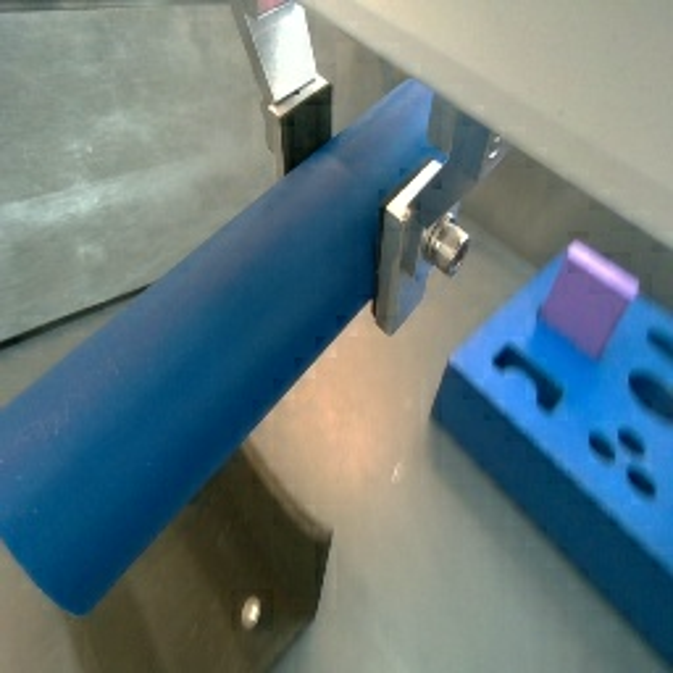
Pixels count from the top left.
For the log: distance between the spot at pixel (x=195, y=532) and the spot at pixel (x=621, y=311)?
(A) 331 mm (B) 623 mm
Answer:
(A) 331 mm
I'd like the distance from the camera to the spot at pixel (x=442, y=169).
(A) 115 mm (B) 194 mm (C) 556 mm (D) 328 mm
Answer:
(A) 115 mm
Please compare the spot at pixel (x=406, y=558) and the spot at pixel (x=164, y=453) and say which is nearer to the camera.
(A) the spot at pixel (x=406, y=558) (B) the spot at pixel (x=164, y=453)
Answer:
(B) the spot at pixel (x=164, y=453)
